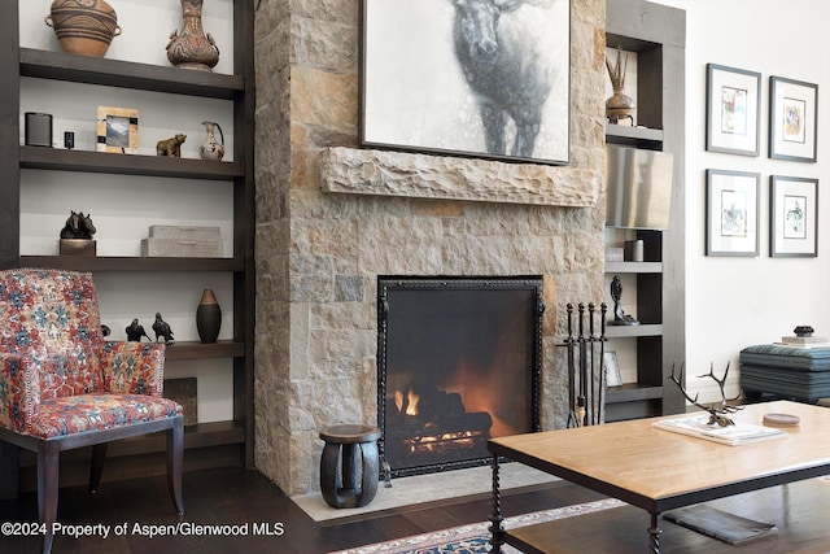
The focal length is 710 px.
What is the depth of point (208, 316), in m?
3.598
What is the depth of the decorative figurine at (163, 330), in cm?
350.0
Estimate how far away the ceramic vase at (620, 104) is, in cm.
463.7
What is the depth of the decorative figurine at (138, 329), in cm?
343.8
